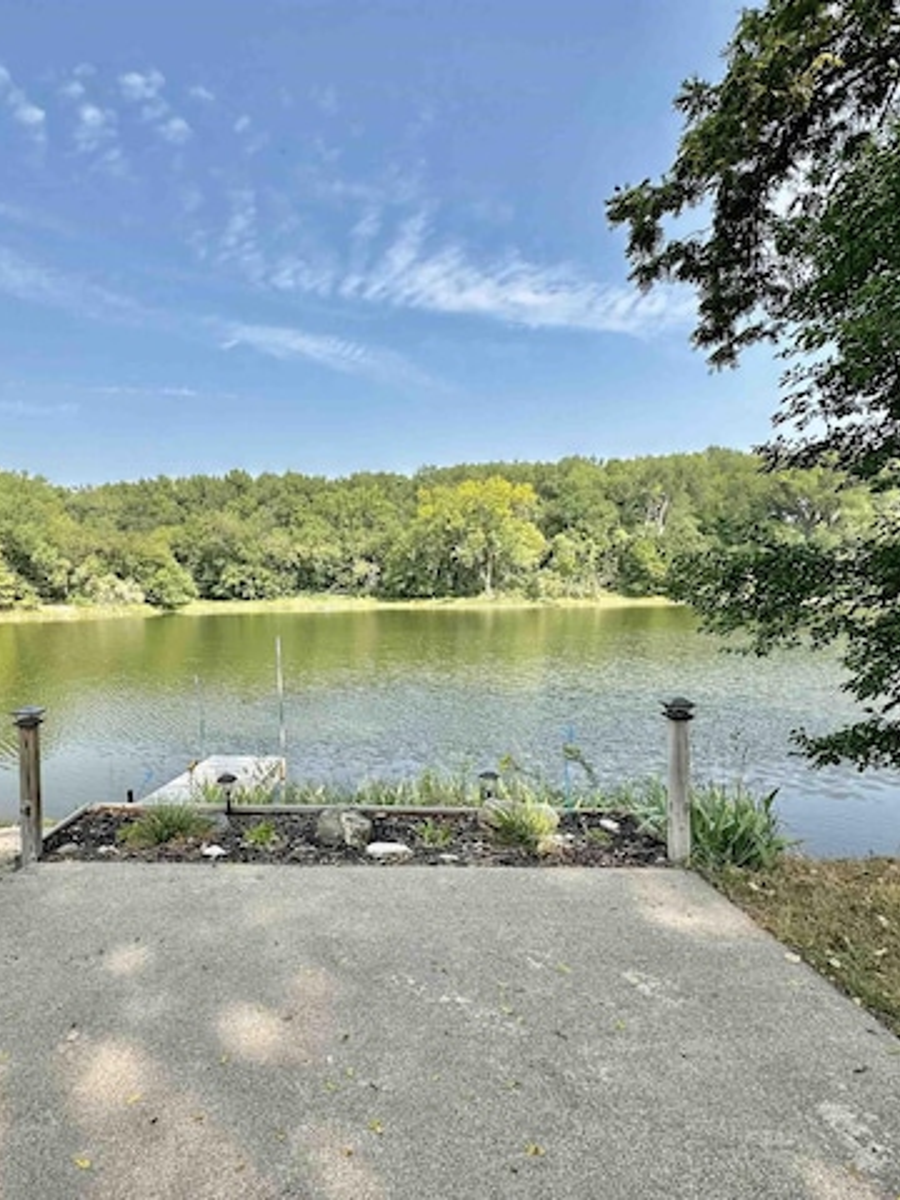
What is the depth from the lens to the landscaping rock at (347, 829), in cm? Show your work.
Opposite edges: (314, 829), (372, 829)
Actual size parallel to the image plane ≈ 35.6 cm
Apparent size = 372 − 314 = 58 px
Focal length ≈ 710 px
Distance from the camera = focal length × actual size ÷ apparent size = 710 × 35.6 ÷ 58 = 435.8 cm
